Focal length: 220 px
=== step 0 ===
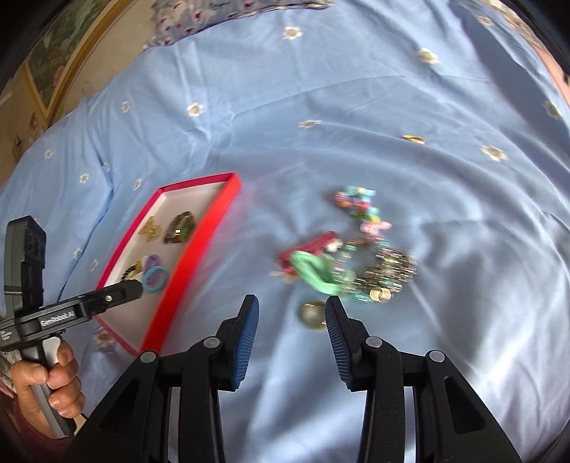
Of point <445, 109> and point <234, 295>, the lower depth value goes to point <234, 295>.
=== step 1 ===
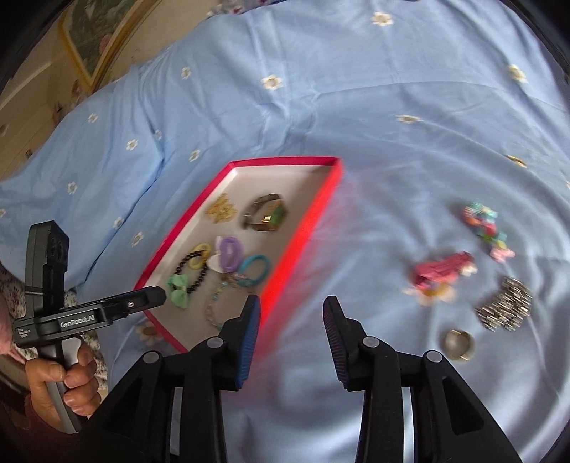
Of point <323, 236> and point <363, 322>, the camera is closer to point <363, 322>.
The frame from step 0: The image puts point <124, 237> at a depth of 33 centimeters.
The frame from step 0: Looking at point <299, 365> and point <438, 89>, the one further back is point <438, 89>.
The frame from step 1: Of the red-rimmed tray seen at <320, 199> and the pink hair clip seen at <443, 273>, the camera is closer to the pink hair clip.
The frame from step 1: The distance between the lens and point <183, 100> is 55 centimeters.
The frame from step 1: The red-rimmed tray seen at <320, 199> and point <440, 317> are 17 centimeters apart.
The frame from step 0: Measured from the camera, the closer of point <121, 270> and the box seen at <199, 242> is the box seen at <199, 242>.
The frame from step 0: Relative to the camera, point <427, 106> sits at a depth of 29 centimeters.
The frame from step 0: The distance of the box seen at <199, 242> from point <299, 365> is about 19 centimeters.
